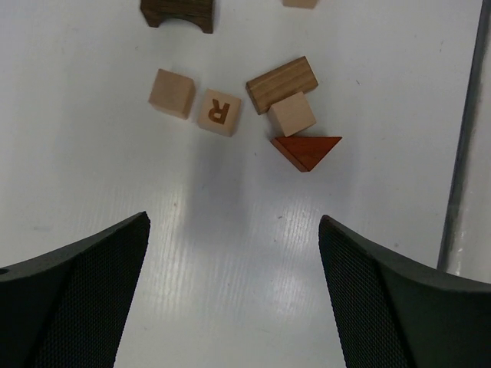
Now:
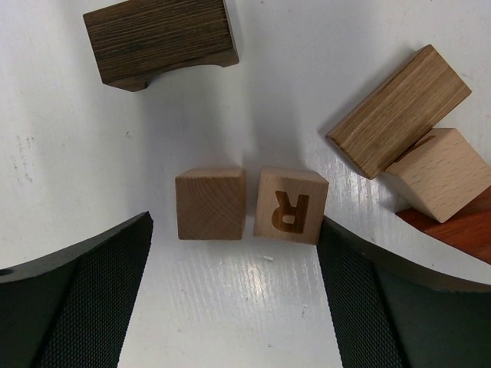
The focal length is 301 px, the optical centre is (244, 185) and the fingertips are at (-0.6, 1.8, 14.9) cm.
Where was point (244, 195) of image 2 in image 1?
[193, 94]
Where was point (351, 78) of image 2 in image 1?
[266, 60]
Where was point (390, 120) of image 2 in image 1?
[277, 84]
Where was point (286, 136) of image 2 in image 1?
[225, 79]
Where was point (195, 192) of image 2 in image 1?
[167, 78]
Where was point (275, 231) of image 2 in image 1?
[208, 121]
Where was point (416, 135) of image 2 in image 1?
[287, 95]
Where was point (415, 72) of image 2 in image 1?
[294, 65]
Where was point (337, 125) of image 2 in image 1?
[252, 80]
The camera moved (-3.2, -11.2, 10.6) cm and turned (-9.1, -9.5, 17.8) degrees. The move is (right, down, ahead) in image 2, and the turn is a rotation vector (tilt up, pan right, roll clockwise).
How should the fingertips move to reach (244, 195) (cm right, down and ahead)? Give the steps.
Match in image 1: (193, 94)
Lens distortion: small
Corrected for the turn = (193, 94) rotated by (9.1, 9.5, -17.8) degrees = (207, 56)
Shift in y = 56 − 195 = -139 px
Pixels from centre = 56 − 185 = -129 px
Depth = (focal length × move down − pixels from centre × move ahead) ÷ shift = (301 × (-11.2) − (-129) × 10.6) ÷ (-139) = (-3371.2 − (-1367.4)) ÷ (-139) = -2003.8 ÷ (-139) = 14.4 cm
Right of the camera = (x − centre x) × depth ÷ focal length = (244 − 244) × 14.4 ÷ 301 = 0.0 cm
Down from the camera = (y − centre y) × depth ÷ focal length = (195 − 185) × 14.4 ÷ 301 = 0.5 cm
Offset = (right, down, depth) − fingertips = (0.0, 0.5, 14.4) − (-0.6, 1.8, 14.9) = (0.6, -1.3, -0.5) cm
Between the fingers? maybe
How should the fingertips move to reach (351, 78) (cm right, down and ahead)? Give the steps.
Match in image 1: (266, 60)
Lens distortion: small
Corrected for the turn = (266, 60) rotated by (9.1, 9.5, -17.8) degrees = (269, -12)
Shift in y = -12 − 78 = -90 px
Pixels from centre = -12 − 185 = -197 px
Depth = (focal length × move down − pixels from centre × move ahead) ÷ shift = (301 × (-11.2) − (-197) × 10.6) ÷ (-90) = (-3371.2 − (-2088.2)) ÷ (-90) = -1283 ÷ (-90) = 14.3 cm
Right of the camera = (x − centre x) × depth ÷ focal length = (351 − 244) × 14.3 ÷ 301 = 5.1 cm
Down from the camera = (y − centre y) × depth ÷ focal length = (78 − 185) × 14.3 ÷ 301 = -5.1 cm
Offset = (right, down, depth) − fingertips = (5.1, -5.1, 14.3) − (-0.6, 1.8, 14.9) = (5.7, -6.9, -0.6) cm
Between the fingers? no
